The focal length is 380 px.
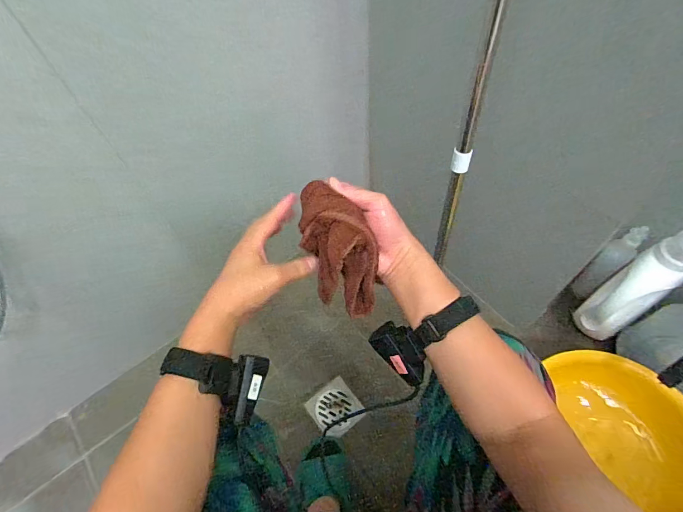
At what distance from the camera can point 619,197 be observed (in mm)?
703

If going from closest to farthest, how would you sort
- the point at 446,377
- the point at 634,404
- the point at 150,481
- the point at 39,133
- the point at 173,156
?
the point at 150,481, the point at 446,377, the point at 39,133, the point at 173,156, the point at 634,404

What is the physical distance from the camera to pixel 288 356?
2.709 ft

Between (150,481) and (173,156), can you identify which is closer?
(150,481)

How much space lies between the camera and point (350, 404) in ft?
2.612

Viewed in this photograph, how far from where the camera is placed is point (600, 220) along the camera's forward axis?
0.745m

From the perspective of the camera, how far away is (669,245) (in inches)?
24.25

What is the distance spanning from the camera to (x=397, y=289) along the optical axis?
0.415 m

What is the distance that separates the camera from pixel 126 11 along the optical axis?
16.88 inches

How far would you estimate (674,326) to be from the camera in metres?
0.643

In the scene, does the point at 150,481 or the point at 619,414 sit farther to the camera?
the point at 619,414

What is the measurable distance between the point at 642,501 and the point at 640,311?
324 mm

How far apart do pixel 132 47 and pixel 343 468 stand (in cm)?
76.0

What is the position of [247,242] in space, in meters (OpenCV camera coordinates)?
(-0.104, -0.014, 0.415)

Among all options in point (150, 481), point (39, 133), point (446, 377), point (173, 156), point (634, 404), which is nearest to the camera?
point (150, 481)

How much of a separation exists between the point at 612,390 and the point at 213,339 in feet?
2.334

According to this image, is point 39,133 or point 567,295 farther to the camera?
point 567,295

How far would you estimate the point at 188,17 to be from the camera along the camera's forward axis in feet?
1.573

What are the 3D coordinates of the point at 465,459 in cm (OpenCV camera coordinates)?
(13.6, 22.4, 41.3)

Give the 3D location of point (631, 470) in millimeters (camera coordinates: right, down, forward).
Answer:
(510, 377, 659)

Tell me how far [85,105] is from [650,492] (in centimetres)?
104.8

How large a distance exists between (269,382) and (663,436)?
715 mm

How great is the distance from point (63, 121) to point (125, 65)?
104 millimetres
